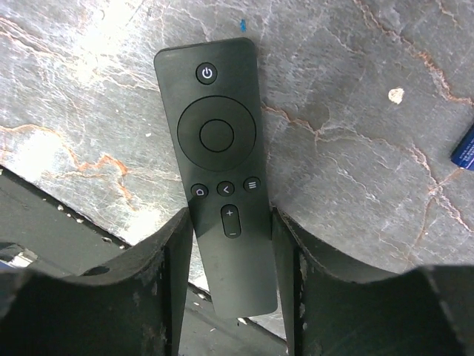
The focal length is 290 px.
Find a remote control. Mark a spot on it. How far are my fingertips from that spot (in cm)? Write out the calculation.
Where the fingertips would meet: at (231, 214), depth ≈ 14.9 cm
Remote control: at (215, 133), depth ≈ 11.9 cm
Forward = object depth - fingertip depth = 11.9 - 14.9 = -3.0 cm
Right of the fingertips ≈ -0.6 cm
Down from the fingertips ≈ -3.6 cm
Total distance = sqrt(forward^2 + right^2 + down^2) = sqrt((-3.0)^2 + (-0.6)^2 + (-3.6)^2) = 4.7 cm
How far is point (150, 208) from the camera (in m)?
0.152
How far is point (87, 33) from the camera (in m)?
0.113
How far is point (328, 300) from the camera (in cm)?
6.3
